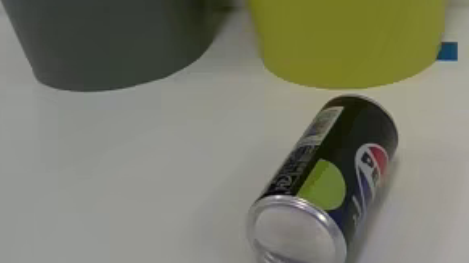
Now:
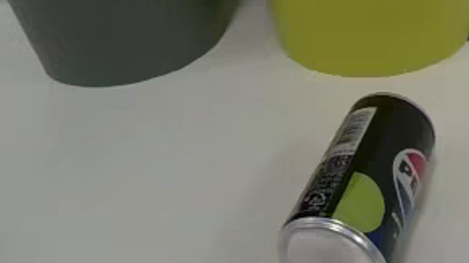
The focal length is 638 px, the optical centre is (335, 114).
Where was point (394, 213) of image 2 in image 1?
[354, 197]
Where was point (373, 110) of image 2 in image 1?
[340, 109]
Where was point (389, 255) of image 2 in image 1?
[348, 234]
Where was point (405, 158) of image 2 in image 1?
[367, 151]
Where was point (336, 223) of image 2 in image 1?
[300, 201]
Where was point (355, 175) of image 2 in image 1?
[320, 161]
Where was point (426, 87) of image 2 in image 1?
[394, 99]
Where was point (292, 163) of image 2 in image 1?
[266, 161]
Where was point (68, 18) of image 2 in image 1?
[62, 24]
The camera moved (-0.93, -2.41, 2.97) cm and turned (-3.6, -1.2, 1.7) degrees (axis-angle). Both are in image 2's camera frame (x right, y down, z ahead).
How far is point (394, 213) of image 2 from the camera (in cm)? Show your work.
Same point in image 1: (354, 197)
Lens distortion: small
With the camera's turn undone = (354, 197) rotated by (3.6, 1.2, -1.7) degrees = (369, 156)
Shift in y = 156 - 213 = -57 px
Pixels from centre = 156 - 114 = 42 px
Depth = (focal length * move down - pixels from centre * move ahead) / shift = (638 * (-2.41) - 42 * 2.97) / (-57) = (-1537.58 - 124.74) / (-57) = -1662.32 / (-57) = 29.2 cm
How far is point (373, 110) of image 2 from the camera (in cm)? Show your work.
Same point in image 1: (340, 109)
Lens distortion: small
With the camera's turn undone = (340, 109) rotated by (3.6, 1.2, -1.7) degrees = (353, 68)
Shift in y = 68 - 110 = -42 px
Pixels from centre = 68 - 114 = -46 px
Depth = (focal length * move down - pixels from centre * move ahead) / shift = (638 * (-2.41) - (-46) * 2.97) / (-42) = (-1537.58 - (-136.62)) / (-42) = -1400.96 / (-42) = 33.4 cm
